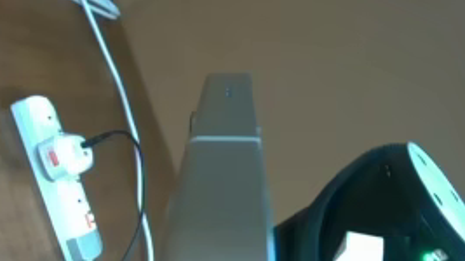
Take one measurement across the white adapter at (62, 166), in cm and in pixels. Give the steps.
True size ≈ 20.2 cm
Edge pixels: (39, 95), (93, 257)
Size in pixels = √((93 − 39)² + (257 − 95)²) = 171 px
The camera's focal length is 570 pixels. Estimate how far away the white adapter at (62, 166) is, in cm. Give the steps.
Distance from the camera = focal length × true size ÷ size in pixels = 570 × 20.2 ÷ 171 = 67.3 cm
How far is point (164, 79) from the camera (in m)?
1.021
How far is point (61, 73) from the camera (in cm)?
77.7
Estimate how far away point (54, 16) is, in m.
0.807
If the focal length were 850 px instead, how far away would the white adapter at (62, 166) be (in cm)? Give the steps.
Distance from the camera = focal length × true size ÷ size in pixels = 850 × 20.2 ÷ 171 = 100.4 cm
